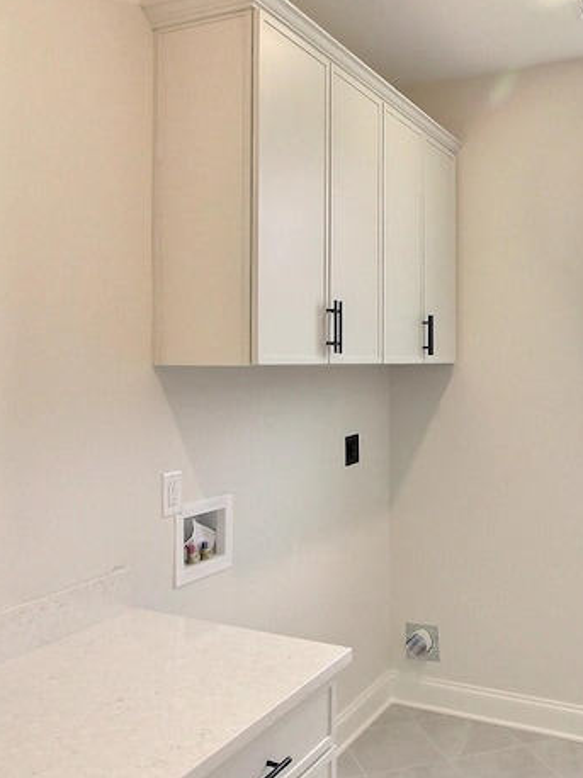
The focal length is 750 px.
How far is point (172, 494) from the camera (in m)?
2.029
